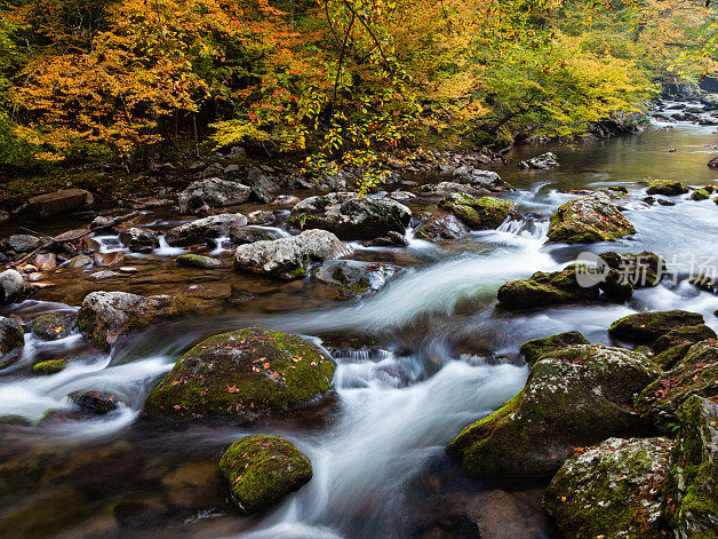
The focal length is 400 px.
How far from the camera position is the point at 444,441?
4277 mm

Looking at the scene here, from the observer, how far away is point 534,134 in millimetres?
24640

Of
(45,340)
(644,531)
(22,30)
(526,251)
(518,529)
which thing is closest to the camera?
(644,531)

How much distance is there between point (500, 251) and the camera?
1006cm

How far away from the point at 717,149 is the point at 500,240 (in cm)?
2038

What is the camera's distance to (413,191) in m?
15.6

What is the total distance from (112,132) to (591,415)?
14428 millimetres

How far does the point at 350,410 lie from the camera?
15.8 feet

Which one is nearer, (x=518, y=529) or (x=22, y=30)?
(x=518, y=529)

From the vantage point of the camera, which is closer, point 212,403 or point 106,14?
point 212,403

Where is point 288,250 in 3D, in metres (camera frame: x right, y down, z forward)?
(-1.46, -0.41, 8.39)

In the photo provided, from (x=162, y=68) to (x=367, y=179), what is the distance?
35.8 ft

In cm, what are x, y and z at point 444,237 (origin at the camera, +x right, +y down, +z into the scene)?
(237, -89, 1098)

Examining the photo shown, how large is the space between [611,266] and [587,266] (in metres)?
0.42

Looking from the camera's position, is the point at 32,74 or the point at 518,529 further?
the point at 32,74

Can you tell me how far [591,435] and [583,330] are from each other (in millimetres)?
2986

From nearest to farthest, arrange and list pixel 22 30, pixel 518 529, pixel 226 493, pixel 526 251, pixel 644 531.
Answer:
pixel 644 531 < pixel 518 529 < pixel 226 493 < pixel 526 251 < pixel 22 30

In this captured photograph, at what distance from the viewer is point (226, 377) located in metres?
4.71

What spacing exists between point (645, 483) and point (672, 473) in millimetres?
209

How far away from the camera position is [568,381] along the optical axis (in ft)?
12.2

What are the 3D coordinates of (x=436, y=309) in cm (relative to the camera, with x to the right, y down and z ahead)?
(140, 72, 715)

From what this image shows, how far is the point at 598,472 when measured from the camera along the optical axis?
2.82 meters

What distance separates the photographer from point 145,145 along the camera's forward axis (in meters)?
15.7
